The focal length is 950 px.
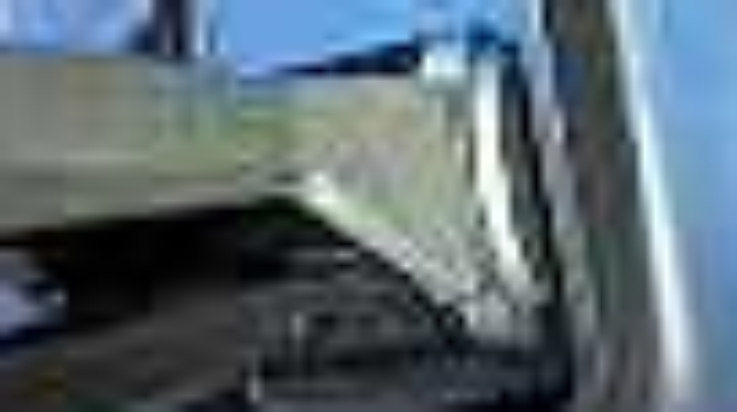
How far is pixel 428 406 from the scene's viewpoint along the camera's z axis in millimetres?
439

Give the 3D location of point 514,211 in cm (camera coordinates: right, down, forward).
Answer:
(5.5, 0.2, 34.7)

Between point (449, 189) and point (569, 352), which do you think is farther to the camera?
point (569, 352)

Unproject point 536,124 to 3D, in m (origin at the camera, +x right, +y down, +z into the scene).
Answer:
(0.067, -0.032, 0.374)

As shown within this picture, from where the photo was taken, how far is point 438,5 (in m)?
0.459

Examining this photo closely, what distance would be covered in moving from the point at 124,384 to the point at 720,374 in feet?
0.877

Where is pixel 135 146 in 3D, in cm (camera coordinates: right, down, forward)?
(-4.7, -1.2, 19.6)

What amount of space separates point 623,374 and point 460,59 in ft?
0.497

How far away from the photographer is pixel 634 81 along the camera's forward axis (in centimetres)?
39.5

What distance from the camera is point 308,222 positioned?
27.6 centimetres

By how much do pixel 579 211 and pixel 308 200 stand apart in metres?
0.165

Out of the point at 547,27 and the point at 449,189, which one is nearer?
the point at 449,189

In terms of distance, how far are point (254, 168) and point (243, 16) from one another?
283mm

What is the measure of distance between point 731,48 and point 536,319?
0.454 ft

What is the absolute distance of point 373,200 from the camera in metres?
0.281

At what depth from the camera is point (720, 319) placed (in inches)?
14.87

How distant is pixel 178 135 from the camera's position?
21.0cm

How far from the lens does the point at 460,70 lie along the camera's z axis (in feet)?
1.131

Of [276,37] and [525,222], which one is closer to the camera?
[525,222]

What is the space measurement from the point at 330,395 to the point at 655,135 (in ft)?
0.644

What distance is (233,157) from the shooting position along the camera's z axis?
22.7cm
